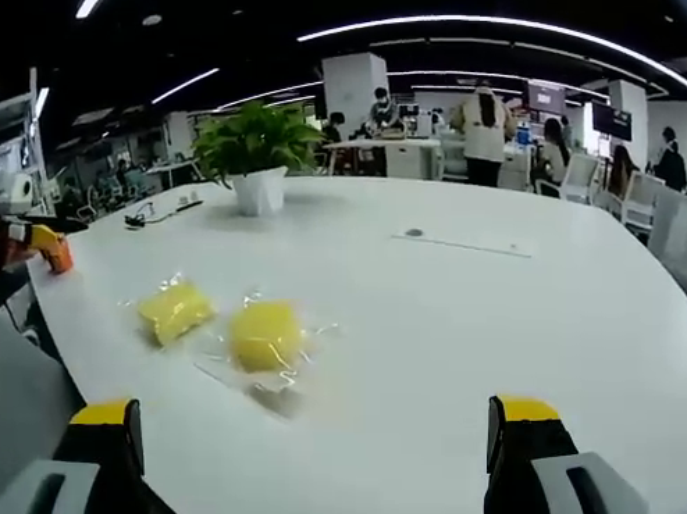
If a torch held at the camera lights two identical objects, which ends up lit more strongly, the potted plant or the round yellow silicone block at pixel x=264, y=331?
Answer: The round yellow silicone block
Which half of the photo should I crop off to keep the potted plant, right or left?
Answer: Right
